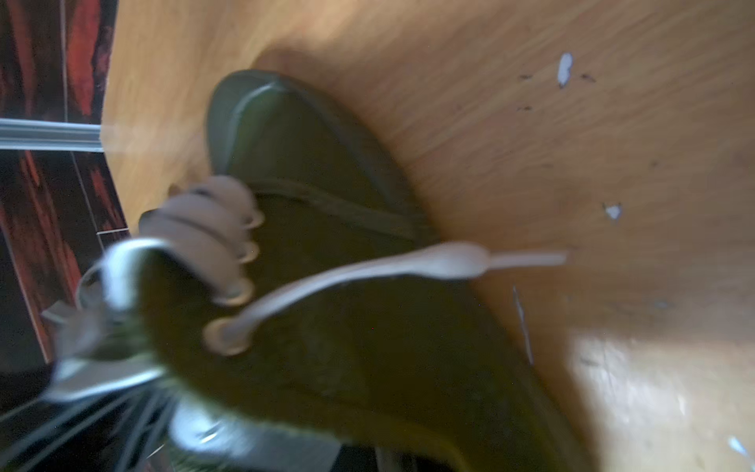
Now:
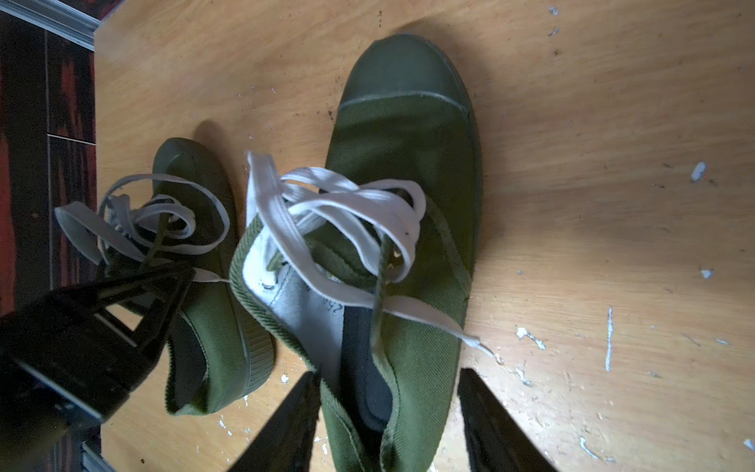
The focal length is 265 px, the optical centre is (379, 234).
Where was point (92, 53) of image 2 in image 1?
[104, 154]
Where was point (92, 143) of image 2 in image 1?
[129, 227]
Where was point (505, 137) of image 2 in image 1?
[359, 112]
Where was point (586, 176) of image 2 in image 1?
[444, 126]
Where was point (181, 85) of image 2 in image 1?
[150, 159]
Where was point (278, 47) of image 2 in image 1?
[186, 97]
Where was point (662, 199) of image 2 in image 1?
[531, 126]
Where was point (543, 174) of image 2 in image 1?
[403, 141]
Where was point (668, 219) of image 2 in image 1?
[547, 150]
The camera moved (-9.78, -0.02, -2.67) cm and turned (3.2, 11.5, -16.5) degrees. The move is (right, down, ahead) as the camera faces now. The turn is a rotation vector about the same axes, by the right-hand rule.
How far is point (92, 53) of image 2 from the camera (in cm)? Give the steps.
Same point in image 1: (104, 154)
Lens distortion: small, but non-square pixels can throw off triangulation
Depth by eye ≈ 47.7 cm
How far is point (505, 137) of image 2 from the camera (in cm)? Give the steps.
Same point in image 1: (359, 112)
Lens distortion: small, but non-square pixels can throw off triangulation
Depth by eye ≈ 16.1 cm
